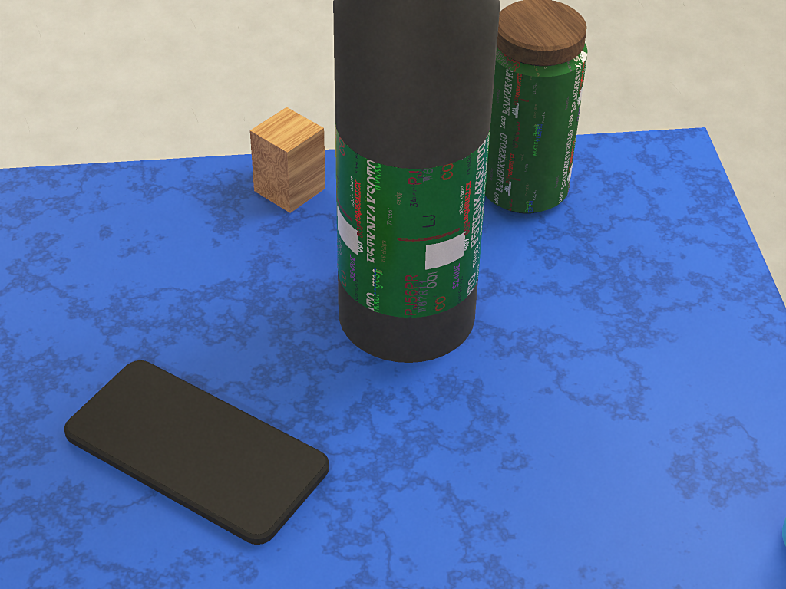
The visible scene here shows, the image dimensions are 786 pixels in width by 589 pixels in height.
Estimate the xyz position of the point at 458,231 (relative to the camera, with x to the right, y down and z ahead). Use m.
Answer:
(0.038, -0.036, 0.804)

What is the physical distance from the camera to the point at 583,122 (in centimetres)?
256.8

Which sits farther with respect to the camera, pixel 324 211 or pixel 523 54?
pixel 324 211

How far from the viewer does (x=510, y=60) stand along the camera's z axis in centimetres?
88.8

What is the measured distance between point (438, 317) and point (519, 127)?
15.1cm

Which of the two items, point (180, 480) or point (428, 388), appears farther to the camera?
point (428, 388)

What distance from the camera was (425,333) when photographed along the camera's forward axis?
85.2cm

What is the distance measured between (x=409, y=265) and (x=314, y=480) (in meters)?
0.135

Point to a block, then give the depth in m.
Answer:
(288,159), 0.934 m

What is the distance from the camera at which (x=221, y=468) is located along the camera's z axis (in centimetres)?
79.5

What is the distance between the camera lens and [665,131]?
3.411 feet

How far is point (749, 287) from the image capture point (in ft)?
3.022

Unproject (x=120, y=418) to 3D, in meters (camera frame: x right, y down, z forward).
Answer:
(-0.160, 0.073, 0.821)

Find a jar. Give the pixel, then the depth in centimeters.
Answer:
(535, 104), 89.8 centimeters

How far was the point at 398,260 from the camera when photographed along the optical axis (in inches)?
31.79

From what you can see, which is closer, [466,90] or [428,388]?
[466,90]

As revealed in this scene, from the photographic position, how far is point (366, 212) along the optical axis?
0.792 meters

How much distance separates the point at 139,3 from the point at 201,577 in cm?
224.2

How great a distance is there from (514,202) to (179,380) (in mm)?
267
